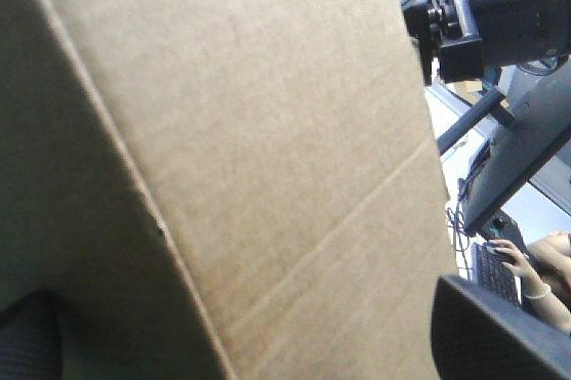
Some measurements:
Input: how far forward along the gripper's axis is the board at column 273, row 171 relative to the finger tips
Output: Something like 1.6 centimetres.
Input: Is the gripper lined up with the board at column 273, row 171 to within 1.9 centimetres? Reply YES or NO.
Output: NO
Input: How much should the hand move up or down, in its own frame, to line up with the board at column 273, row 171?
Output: It's 3.2 centimetres up.
